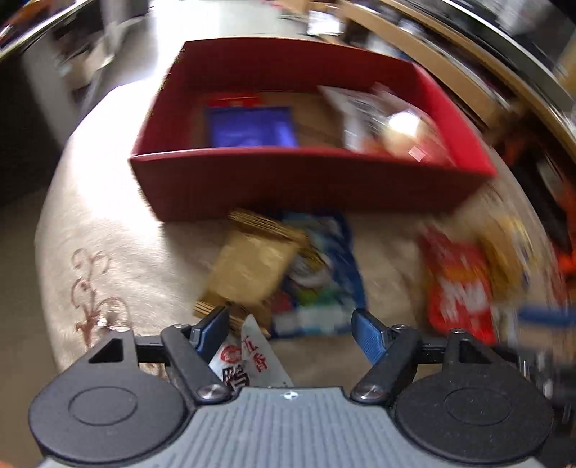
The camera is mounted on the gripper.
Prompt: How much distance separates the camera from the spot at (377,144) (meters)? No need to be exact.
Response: 0.22

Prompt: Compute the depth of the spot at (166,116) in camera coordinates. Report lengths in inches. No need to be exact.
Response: 6

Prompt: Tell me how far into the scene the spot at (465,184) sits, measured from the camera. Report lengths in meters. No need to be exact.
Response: 0.18

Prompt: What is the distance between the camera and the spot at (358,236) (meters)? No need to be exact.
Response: 0.20

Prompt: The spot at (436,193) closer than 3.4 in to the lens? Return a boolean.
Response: false

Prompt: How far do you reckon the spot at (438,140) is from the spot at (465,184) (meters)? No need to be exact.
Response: 0.05

